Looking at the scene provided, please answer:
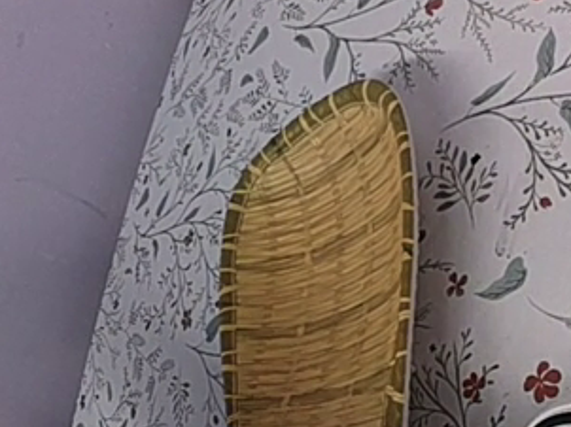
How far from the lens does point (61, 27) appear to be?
0.74m

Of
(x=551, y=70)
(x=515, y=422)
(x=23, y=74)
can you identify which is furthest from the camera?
(x=23, y=74)

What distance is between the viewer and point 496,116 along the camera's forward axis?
299 mm

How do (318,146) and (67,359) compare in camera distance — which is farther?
(67,359)

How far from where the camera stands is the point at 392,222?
1.052 feet

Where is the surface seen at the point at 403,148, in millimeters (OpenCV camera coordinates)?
(54, -30, 294)

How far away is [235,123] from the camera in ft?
1.78

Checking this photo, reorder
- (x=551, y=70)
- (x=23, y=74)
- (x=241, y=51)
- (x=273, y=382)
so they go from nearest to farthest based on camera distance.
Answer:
(x=551, y=70), (x=273, y=382), (x=241, y=51), (x=23, y=74)

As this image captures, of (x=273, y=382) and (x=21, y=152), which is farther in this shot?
(x=21, y=152)

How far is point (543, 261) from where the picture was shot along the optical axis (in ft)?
0.83

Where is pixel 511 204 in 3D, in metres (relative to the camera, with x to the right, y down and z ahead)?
(0.101, -0.004, 0.276)

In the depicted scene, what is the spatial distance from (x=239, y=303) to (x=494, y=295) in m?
0.17

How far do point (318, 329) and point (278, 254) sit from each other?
66 millimetres

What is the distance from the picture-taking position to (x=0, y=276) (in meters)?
0.71

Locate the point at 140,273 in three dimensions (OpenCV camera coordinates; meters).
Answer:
(-0.143, 0.058, 0.623)

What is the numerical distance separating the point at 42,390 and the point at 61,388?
2.5 cm

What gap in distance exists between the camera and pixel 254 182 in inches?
16.31

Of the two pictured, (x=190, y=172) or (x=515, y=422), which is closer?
(x=515, y=422)

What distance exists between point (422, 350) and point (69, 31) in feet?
2.07

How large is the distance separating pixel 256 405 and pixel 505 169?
0.18 metres

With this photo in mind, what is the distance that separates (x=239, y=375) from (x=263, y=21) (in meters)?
0.33

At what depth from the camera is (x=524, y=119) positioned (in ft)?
0.93

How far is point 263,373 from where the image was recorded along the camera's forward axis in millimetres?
359
